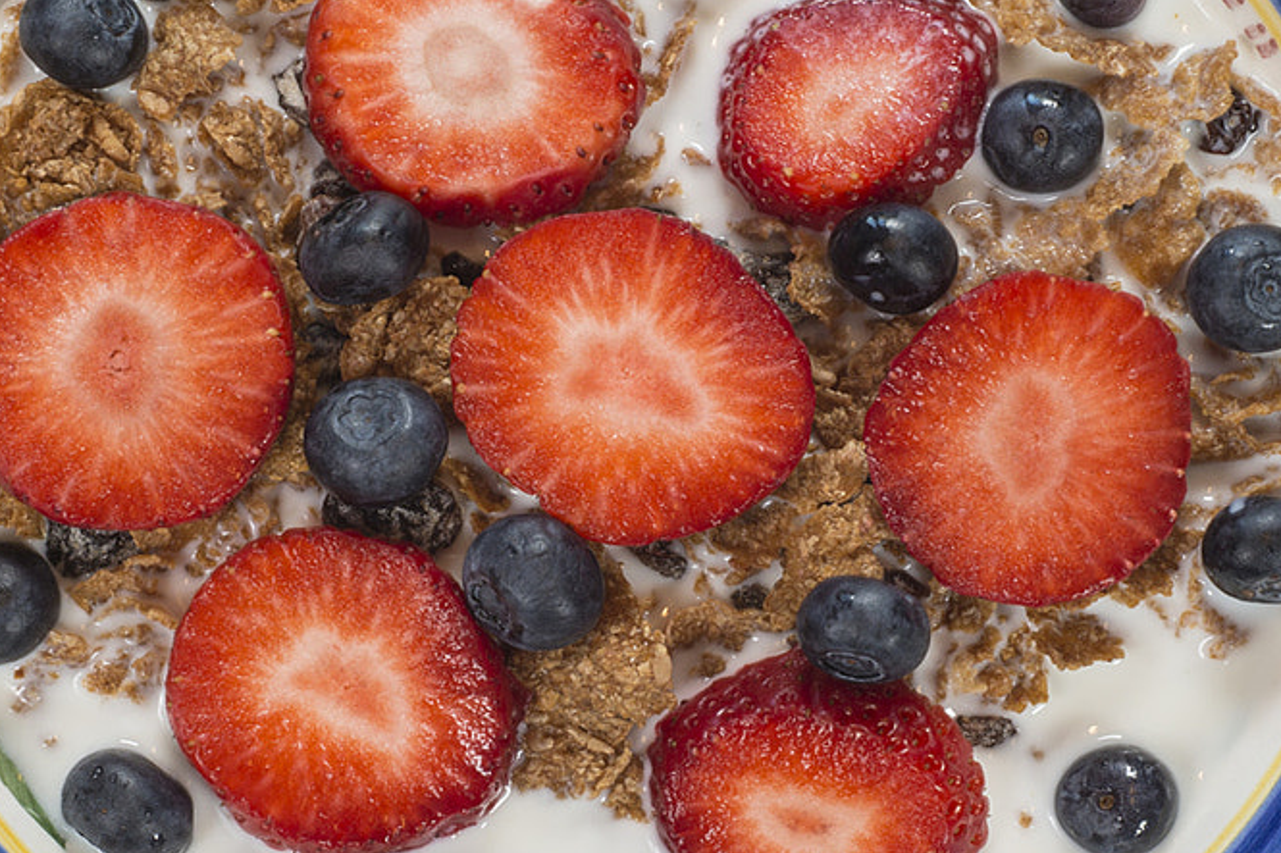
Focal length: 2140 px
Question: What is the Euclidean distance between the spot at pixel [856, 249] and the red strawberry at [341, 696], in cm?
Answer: 7.7 centimetres

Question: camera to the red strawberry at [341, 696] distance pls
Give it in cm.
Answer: 24.4 centimetres from the camera.

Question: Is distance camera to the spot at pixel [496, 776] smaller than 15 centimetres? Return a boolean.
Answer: false

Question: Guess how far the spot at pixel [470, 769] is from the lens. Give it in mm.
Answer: 244 millimetres, roughly.

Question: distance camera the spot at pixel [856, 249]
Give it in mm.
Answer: Roughly 242 millimetres.

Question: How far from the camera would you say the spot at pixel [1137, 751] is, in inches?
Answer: Maybe 9.9 inches.

